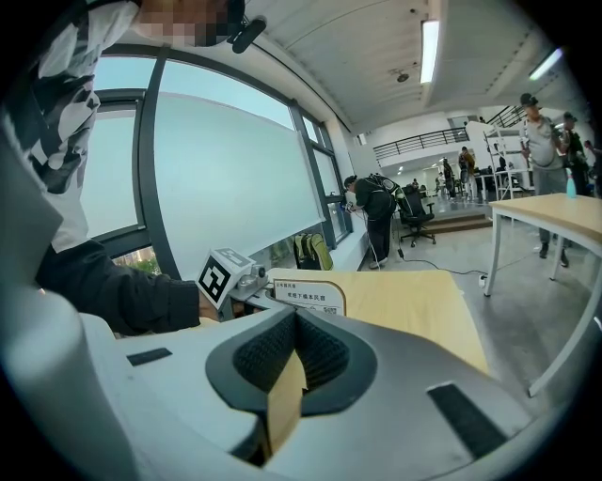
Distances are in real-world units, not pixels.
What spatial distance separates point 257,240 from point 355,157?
226.0cm

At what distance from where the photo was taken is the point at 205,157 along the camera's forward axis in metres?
0.744

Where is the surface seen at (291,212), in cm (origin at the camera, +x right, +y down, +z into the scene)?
(-5.8, -27.4, 135.7)

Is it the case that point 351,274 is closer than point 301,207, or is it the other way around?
point 351,274

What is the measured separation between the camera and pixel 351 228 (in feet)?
8.254

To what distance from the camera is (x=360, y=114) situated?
234.3 cm

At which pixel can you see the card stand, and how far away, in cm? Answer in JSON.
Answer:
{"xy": [307, 294], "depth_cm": 19.6}

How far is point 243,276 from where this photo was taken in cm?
21.4

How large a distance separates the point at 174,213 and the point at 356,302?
888 mm

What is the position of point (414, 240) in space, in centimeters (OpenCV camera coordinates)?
(200.9, -0.2, 203.2)

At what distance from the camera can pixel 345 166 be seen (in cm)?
226.6

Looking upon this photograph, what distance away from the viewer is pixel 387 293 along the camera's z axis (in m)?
0.278

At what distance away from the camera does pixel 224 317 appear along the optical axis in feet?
0.592

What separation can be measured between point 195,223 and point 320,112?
8.506 ft

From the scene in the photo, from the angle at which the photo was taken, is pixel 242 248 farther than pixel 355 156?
No

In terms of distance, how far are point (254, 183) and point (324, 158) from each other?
5.312ft

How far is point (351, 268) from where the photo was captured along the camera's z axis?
151.2 centimetres

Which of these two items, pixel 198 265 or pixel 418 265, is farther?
pixel 418 265
